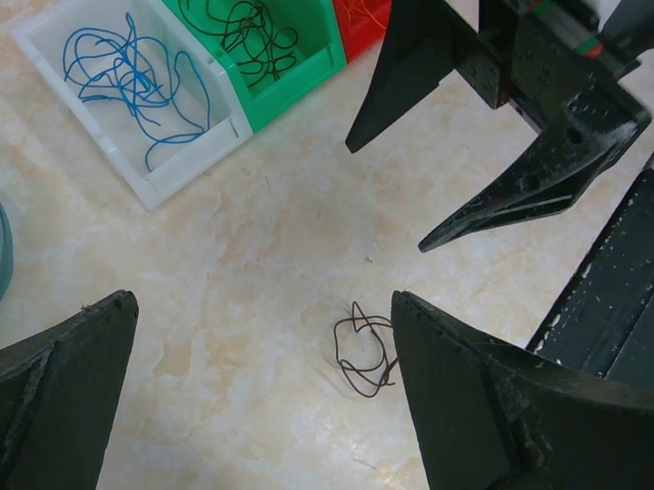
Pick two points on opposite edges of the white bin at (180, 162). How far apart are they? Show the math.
Physical size ≈ 11.9 cm
Edge pixels: (82, 123), (192, 36)
Size in the image = √((192 - 82)² + (123 - 36)²) = 140 px
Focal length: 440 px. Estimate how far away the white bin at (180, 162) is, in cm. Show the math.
Distance from the camera = focal length · physical size / size in the image = 440 · 11.9 / 140 = 37.4 cm
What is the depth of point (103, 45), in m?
0.422
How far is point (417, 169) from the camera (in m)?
0.446
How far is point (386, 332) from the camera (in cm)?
40.6
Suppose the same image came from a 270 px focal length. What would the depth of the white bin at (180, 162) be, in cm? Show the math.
Distance from the camera = focal length · physical size / size in the image = 270 · 11.9 / 140 = 22.9 cm
